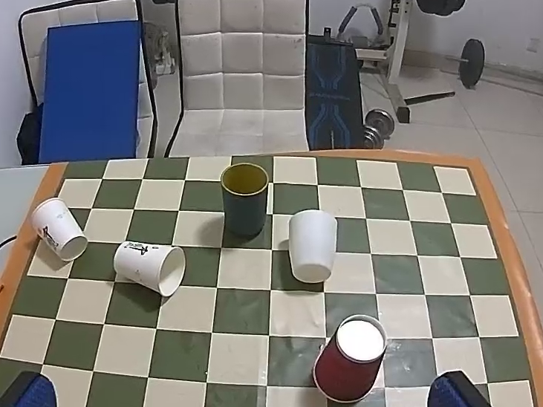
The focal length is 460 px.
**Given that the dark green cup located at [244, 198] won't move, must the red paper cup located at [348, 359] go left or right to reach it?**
Left

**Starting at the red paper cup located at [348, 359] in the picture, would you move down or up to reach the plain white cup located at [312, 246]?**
Up

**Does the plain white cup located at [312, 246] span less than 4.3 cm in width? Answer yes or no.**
No

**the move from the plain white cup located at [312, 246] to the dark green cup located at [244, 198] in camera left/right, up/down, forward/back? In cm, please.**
Left: 10 cm, then up: 7 cm, then forward: 2 cm

